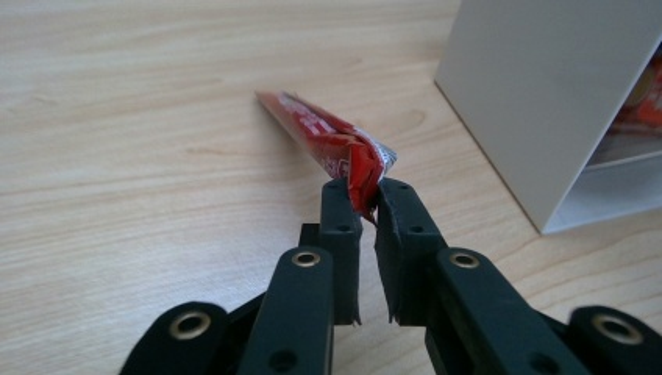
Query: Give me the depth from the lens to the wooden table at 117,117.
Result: 18.8cm.
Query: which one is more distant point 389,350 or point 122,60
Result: Point 122,60.
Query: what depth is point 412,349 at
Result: 12.9cm.
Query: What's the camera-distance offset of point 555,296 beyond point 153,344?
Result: 9.5cm.
